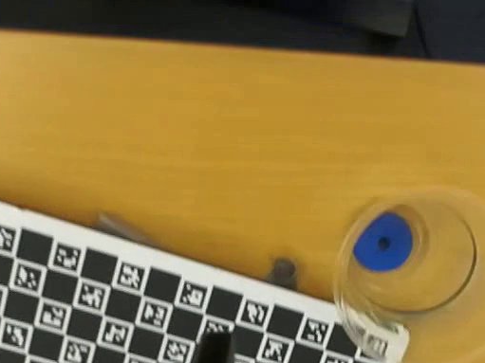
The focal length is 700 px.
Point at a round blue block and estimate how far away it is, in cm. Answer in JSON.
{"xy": [384, 242], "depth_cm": 44.0}
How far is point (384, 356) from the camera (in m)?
0.449
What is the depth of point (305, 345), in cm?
44.7
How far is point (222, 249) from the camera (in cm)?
44.3
